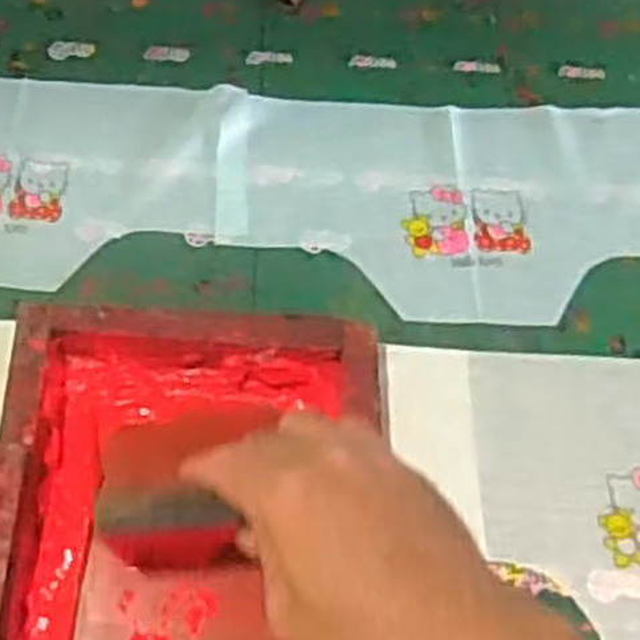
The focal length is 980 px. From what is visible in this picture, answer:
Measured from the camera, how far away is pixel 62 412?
579 mm

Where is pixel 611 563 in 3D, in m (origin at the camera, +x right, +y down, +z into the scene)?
(0.156, 0.130, 0.601)

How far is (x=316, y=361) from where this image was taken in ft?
1.924

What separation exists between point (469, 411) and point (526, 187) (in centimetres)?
17.2

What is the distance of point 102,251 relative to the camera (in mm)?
630

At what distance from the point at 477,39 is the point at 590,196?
150mm

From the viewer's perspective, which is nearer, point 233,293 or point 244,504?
point 244,504

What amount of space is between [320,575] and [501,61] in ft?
1.498

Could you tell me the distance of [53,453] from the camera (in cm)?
56.3

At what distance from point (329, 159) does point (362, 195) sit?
3.6cm

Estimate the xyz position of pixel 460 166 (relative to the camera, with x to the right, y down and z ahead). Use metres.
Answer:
(0.096, -0.109, 0.698)

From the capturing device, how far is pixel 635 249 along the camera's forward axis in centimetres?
68.6

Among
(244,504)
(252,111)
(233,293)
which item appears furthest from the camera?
(252,111)

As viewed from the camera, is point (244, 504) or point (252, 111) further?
point (252, 111)

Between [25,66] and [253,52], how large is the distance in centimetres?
17.2

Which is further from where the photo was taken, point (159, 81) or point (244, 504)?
point (159, 81)

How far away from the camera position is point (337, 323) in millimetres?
585

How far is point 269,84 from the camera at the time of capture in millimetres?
711

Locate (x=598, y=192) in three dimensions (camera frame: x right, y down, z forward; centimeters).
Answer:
(18.7, -9.0, 70.2)

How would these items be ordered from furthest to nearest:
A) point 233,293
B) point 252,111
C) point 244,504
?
point 252,111 > point 233,293 > point 244,504

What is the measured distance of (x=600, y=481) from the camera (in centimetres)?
61.8

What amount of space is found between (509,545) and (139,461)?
0.213 metres

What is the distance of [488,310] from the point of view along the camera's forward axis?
2.134 ft
